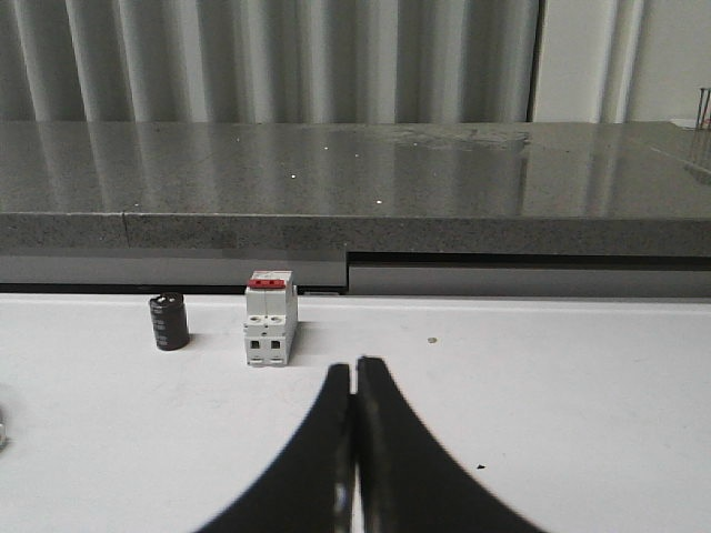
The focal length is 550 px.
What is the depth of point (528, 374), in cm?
46.4
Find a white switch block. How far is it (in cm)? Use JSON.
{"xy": [272, 311], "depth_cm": 47.3}
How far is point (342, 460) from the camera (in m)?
0.077
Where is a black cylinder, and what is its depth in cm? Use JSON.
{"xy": [169, 317], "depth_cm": 48.9}
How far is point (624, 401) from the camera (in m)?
0.432
